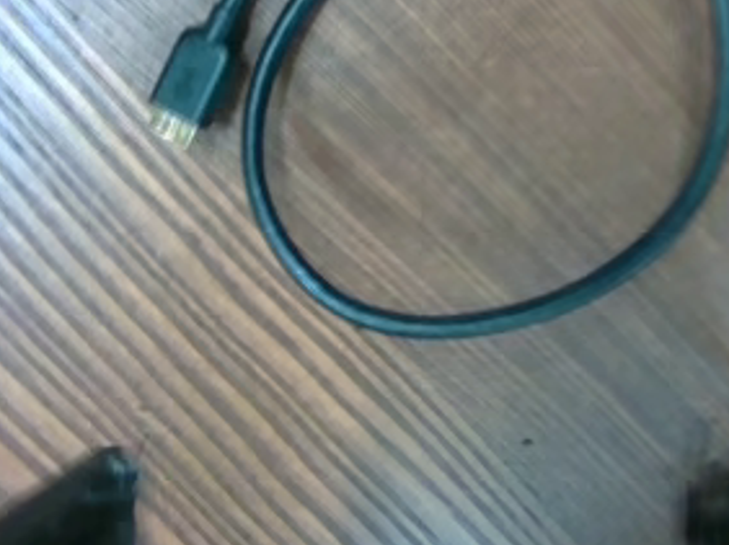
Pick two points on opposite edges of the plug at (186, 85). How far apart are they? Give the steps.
Actual span ≈ 1.6 cm
Edges: (160, 72), (220, 102)
Apparent span = √((220 - 160)² + (102 - 72)²) = 67 px
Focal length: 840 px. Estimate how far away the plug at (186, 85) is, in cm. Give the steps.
Depth = focal length × actual span / apparent span = 840 × 1.6 / 67 = 20.1 cm
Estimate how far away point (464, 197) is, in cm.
22.0
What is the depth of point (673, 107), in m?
0.214
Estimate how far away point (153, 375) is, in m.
0.233
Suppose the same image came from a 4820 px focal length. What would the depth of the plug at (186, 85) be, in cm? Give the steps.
Depth = focal length × actual span / apparent span = 4820 × 1.6 / 67 = 115.1 cm
